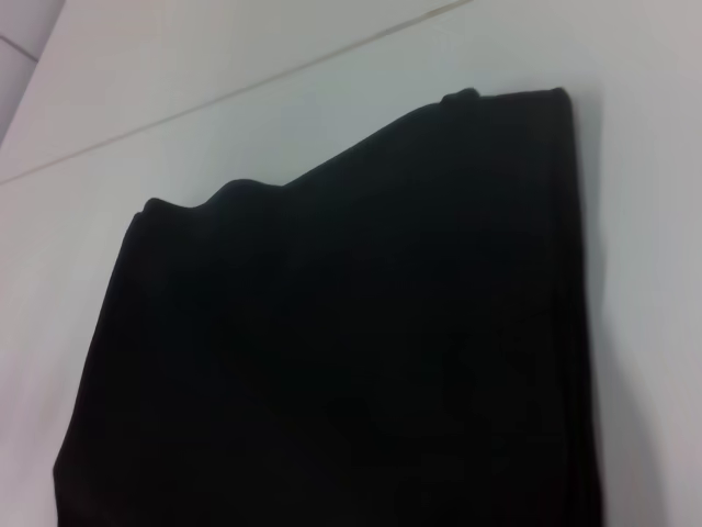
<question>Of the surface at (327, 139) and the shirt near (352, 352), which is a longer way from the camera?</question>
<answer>surface at (327, 139)</answer>
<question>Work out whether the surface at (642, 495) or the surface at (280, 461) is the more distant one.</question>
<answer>surface at (280, 461)</answer>
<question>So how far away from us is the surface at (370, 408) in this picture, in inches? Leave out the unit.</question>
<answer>10.0</answer>
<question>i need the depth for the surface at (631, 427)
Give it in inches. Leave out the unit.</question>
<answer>8.2</answer>
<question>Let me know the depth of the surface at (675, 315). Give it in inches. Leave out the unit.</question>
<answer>8.4</answer>
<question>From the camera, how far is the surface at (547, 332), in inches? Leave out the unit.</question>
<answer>9.1</answer>
